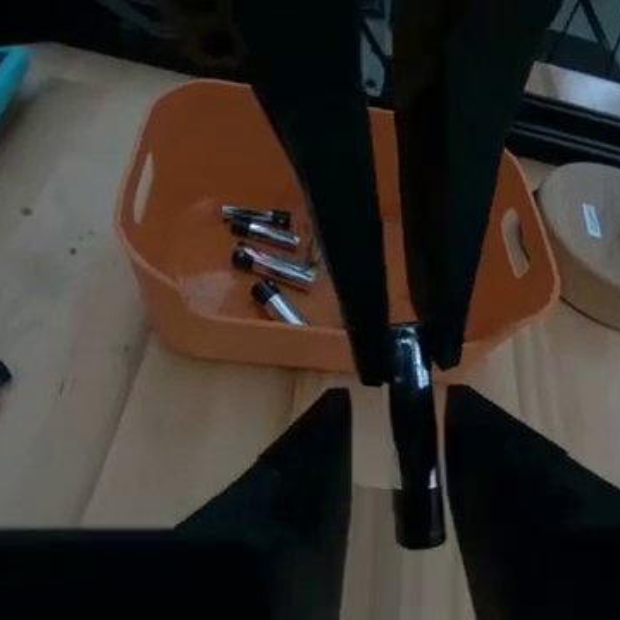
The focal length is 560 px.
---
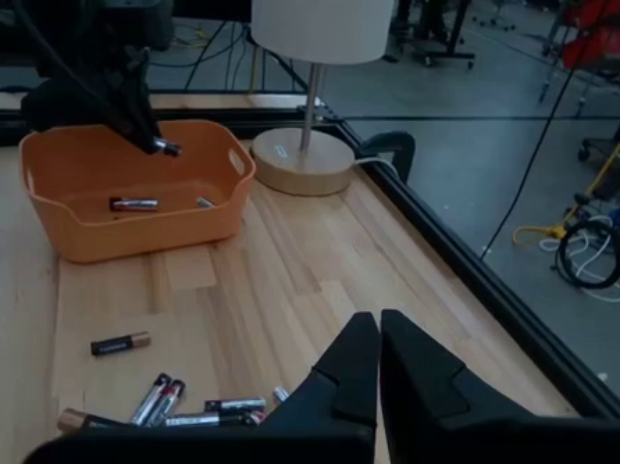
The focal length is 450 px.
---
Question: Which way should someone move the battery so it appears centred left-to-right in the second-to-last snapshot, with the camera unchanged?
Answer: left

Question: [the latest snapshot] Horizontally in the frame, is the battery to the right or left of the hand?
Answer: left

